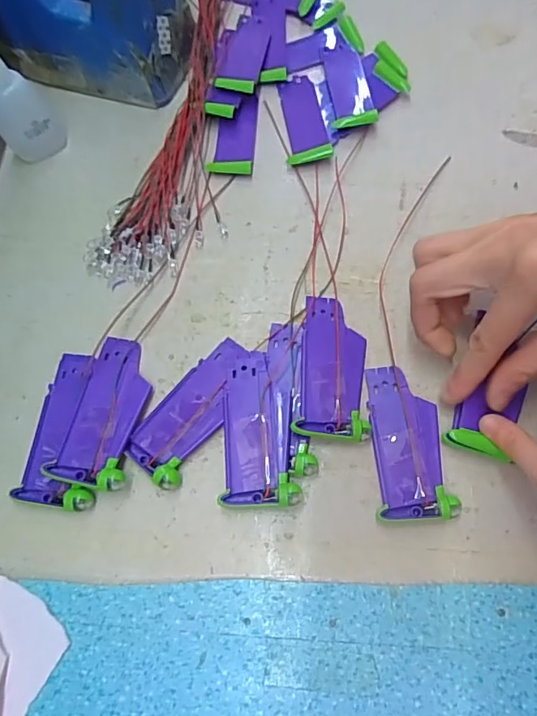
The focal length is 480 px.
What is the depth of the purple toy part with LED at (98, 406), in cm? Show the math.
Edge pixels: (136, 341), (69, 485)
True size ≈ 9.0 cm
Size in the image = √((136 − 69)² + (485 − 341)²) = 159 px
Distance = focal length × true size / size in the image = 480 × 9.0 / 159 = 27.2 cm
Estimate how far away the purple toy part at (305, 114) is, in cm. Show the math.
Edge pixels: (299, 74), (312, 163)
True size ≈ 6.3 cm
Size in the image = √((312 − 299)² + (163 − 74)²) = 90 px
Distance = focal length × true size / size in the image = 480 × 6.3 / 90 = 33.6 cm
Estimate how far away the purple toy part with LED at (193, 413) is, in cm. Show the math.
Edge pixels: (239, 344), (147, 472)
True size ≈ 9.1 cm
Size in the image = √((239 − 147)² + (472 − 344)²) = 158 px
Distance = focal length × true size / size in the image = 480 × 9.1 / 158 = 27.6 cm
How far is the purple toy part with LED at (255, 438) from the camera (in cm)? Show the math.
Edge pixels: (258, 351), (257, 505)
True size ≈ 8.7 cm
Size in the image = √((258 − 257)² + (505 − 351)²) = 154 px
Distance = focal length × true size / size in the image = 480 × 8.7 / 154 = 27.1 cm
